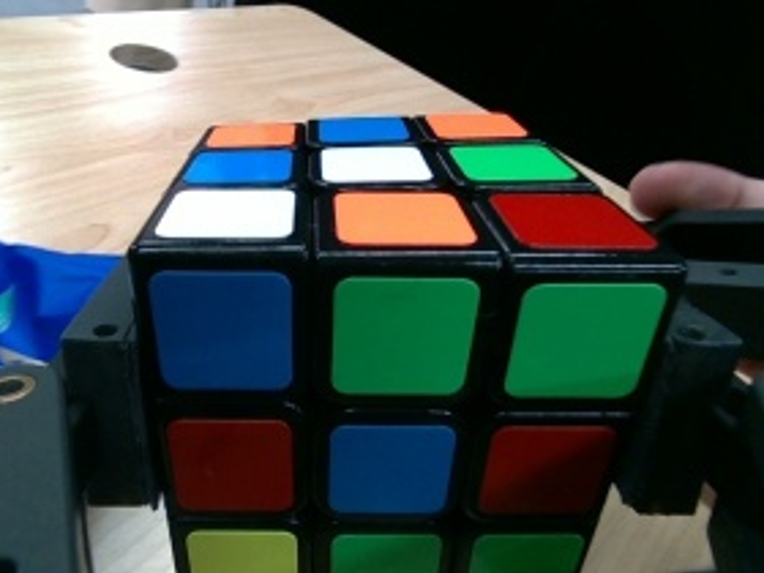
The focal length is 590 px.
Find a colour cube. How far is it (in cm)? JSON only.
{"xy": [407, 296], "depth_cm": 6.7}
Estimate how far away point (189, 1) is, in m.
1.780
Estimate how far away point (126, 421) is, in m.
0.073
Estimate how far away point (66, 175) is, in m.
0.305
